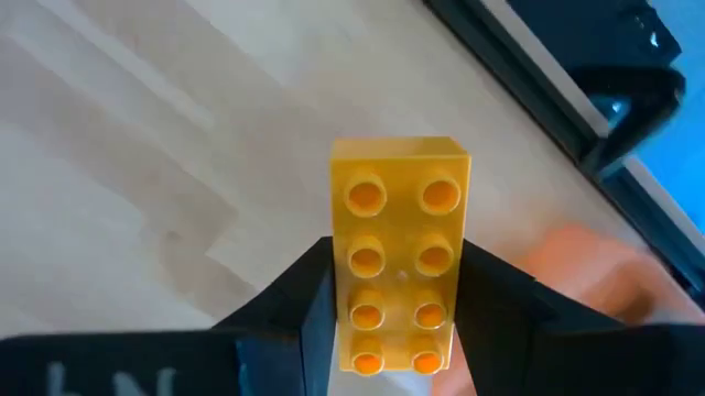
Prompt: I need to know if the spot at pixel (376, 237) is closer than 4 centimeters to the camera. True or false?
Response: False.

